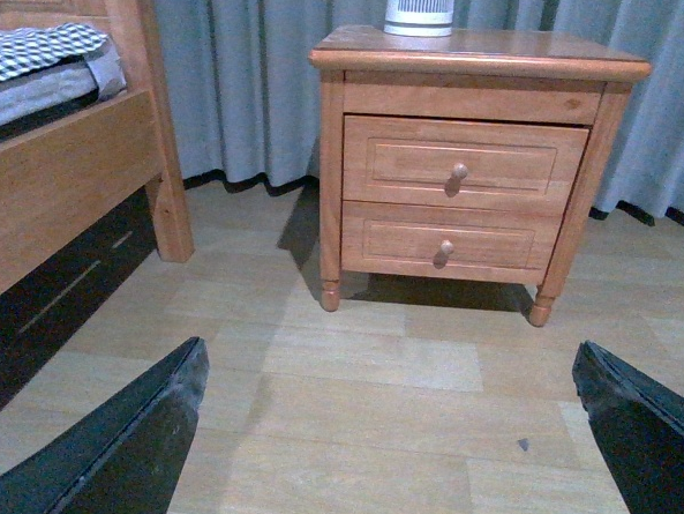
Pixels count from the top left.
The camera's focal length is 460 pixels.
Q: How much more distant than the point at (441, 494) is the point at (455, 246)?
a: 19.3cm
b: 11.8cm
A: a
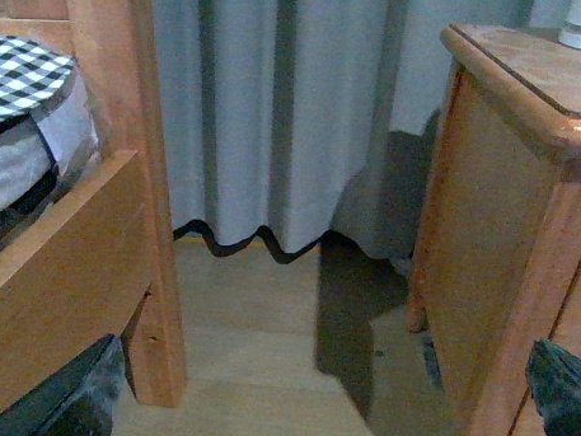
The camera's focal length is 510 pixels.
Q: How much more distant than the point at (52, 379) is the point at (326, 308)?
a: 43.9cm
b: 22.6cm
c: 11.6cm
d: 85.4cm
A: d
